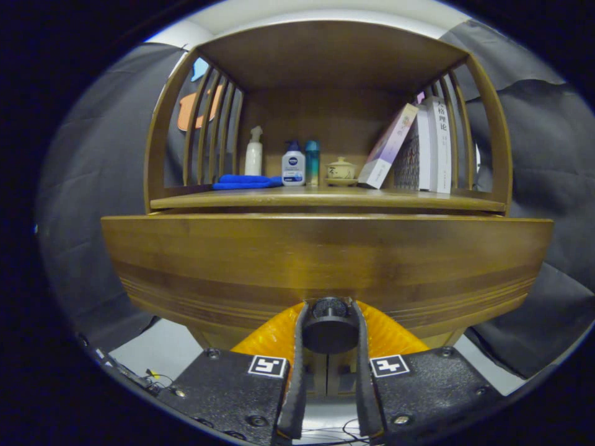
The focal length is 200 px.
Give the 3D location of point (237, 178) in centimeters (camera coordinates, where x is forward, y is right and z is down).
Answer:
(43.2, -14.1, -11.6)

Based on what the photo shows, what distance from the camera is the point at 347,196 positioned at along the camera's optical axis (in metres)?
0.202

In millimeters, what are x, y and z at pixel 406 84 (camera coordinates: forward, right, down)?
(363, 279, -464)

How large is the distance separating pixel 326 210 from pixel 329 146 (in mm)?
395

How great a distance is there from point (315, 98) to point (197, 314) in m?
0.643

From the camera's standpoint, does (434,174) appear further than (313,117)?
No

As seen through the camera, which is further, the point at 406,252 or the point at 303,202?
the point at 303,202

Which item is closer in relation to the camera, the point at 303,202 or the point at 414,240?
the point at 414,240

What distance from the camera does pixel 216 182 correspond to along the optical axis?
0.452 m

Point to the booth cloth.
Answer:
(551, 161)

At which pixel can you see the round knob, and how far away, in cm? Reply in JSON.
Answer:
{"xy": [330, 328], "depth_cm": 9.5}

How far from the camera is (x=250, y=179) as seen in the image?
428 millimetres

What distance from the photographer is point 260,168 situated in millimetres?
527

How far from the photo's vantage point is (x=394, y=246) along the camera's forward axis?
12.5cm

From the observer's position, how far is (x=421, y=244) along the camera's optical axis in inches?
4.79

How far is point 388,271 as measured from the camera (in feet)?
0.424

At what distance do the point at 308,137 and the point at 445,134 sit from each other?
368mm

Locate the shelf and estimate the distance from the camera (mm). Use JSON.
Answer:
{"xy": [328, 198], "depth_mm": 204}

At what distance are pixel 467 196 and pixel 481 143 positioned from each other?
27.08 inches

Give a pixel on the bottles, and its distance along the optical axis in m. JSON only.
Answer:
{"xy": [294, 164], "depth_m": 0.501}

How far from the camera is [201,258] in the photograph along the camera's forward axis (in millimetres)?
147
